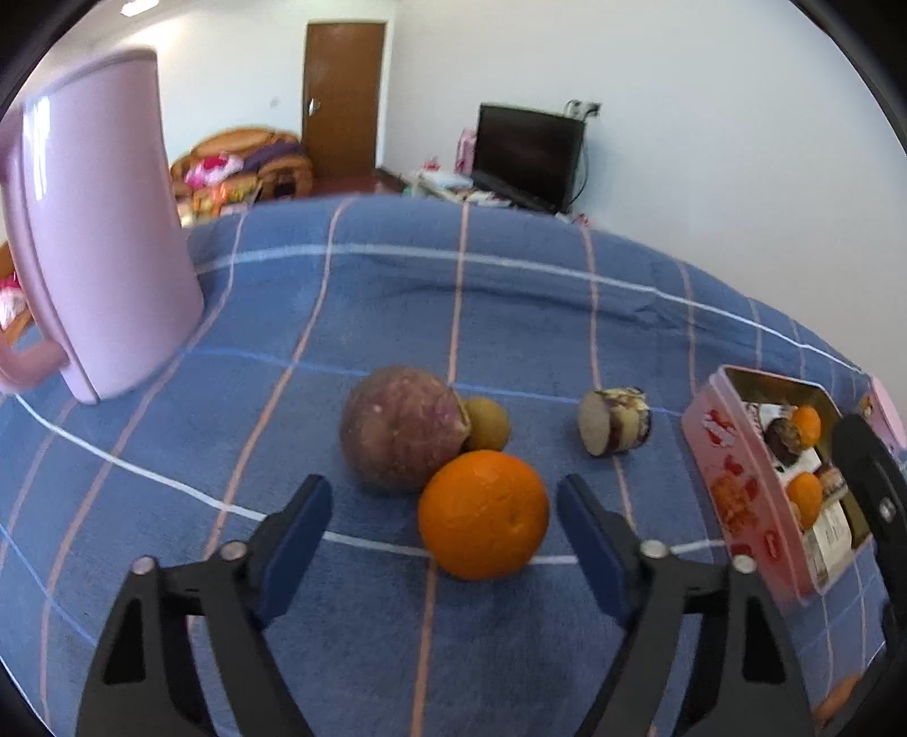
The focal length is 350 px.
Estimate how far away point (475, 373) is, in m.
0.195
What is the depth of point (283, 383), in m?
0.174
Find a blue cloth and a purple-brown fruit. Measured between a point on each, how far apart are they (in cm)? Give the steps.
Blue cloth: at (339, 652), depth ~ 9.1 cm
Purple-brown fruit: at (402, 434), depth ~ 11.5 cm
Offset across the image ~ 7.9 cm
Depth offset = 11.5 - 9.1 = 2.4 cm
Straight-line distance = sqrt(offset across the image**2 + depth offset**2) = sqrt(7.9**2 + 2.4**2) = 8.3 cm
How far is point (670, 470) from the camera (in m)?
0.160
